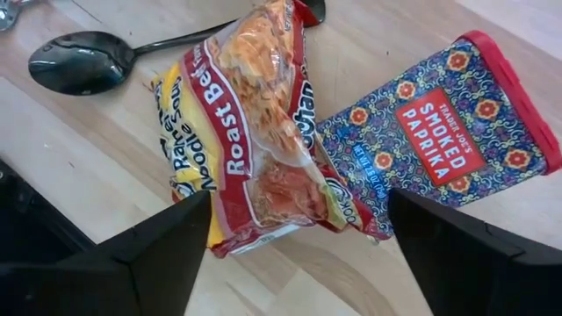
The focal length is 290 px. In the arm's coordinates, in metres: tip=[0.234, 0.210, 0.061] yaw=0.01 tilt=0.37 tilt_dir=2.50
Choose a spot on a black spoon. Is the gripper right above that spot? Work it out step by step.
Black spoon: at (80, 61)
Going straight down, the gripper lands at: (315, 193)
Error right in the image ≈ -0.168 m
Error up in the image ≈ 0.071 m
Image right, in the arm's axes = (cos(yaw), sin(yaw)) = (cos(0.01), sin(0.01)) = (1.000, 0.010)
Image up, in the arm's axes = (-sin(yaw), cos(yaw)) = (-0.010, 1.000)
Move = error right * image right + error up * image up = -0.168 * (1.000, 0.010) + 0.071 * (-0.010, 1.000) = (-0.169, 0.069) m
Target = tip + move = (0.234, 0.210) + (-0.169, 0.069) = (0.065, 0.279) m
Distance to move = sqrt((-0.169)^2 + 0.069^2) = 0.183 m
Lined up (within 0.02 m)? 0.183 >= 0.02, so no
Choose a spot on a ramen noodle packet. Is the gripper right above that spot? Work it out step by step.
Ramen noodle packet: at (264, 132)
Going straight down, the gripper lands at: (315, 193)
Error right in the image ≈ -0.023 m
Error up in the image ≈ 0.026 m
Image right, in the arm's axes = (cos(yaw), sin(yaw)) = (cos(0.01), sin(0.01)) = (1.000, 0.010)
Image up, in the arm's axes = (-sin(yaw), cos(yaw)) = (-0.010, 1.000)
Move = error right * image right + error up * image up = -0.023 * (1.000, 0.010) + 0.026 * (-0.010, 1.000) = (-0.023, 0.026) m
Target = tip + move = (0.234, 0.210) + (-0.023, 0.026) = (0.211, 0.236) m
Distance to move = sqrt((-0.023)^2 + 0.026^2) = 0.035 m
Lined up (within 0.02 m)? 0.035 >= 0.02, so no
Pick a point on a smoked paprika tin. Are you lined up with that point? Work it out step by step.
Smoked paprika tin: at (439, 132)
Going straight down, the gripper lands at: (315, 193)
Error right in the image ≈ 0.049 m
Error up in the image ≈ 0.027 m
Image right, in the arm's axes = (cos(yaw), sin(yaw)) = (cos(0.01), sin(0.01)) = (1.000, 0.010)
Image up, in the arm's axes = (-sin(yaw), cos(yaw)) = (-0.010, 1.000)
Move = error right * image right + error up * image up = 0.049 * (1.000, 0.010) + 0.027 * (-0.010, 1.000) = (0.049, 0.027) m
Target = tip + move = (0.234, 0.210) + (0.049, 0.027) = (0.283, 0.237) m
Distance to move = sqrt(0.049^2 + 0.027^2) = 0.056 m
Lined up (within 0.02 m)? 0.056 >= 0.02, so no
